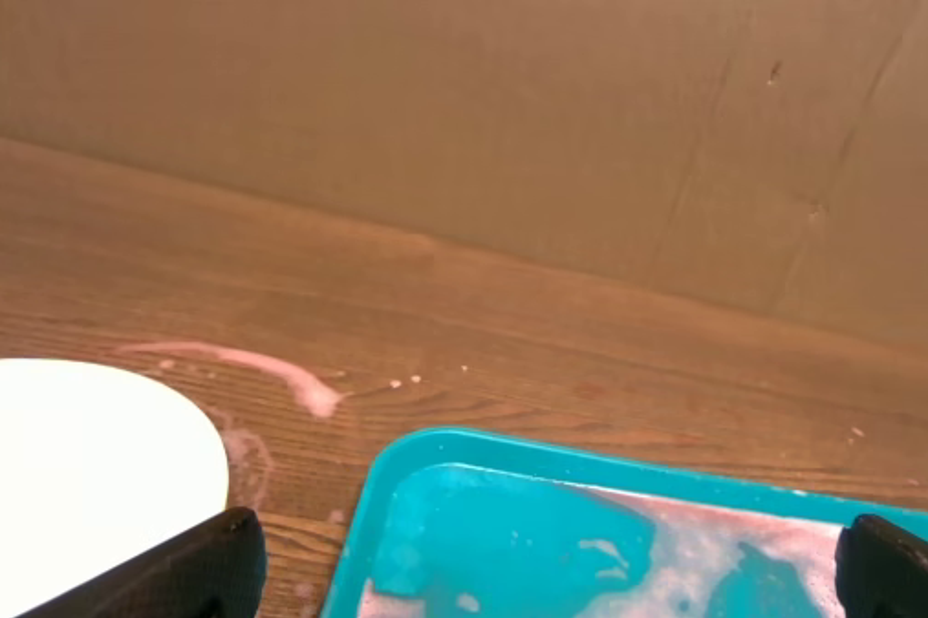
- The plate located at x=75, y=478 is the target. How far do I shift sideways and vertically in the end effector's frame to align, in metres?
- left 0.211 metres, down 0.101 metres
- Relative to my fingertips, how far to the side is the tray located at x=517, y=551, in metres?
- left 0.018 metres
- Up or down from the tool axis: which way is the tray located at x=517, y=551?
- down
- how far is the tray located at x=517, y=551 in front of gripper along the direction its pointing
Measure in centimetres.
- 14.8 centimetres
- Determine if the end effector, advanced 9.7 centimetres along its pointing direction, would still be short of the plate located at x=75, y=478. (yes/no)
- yes
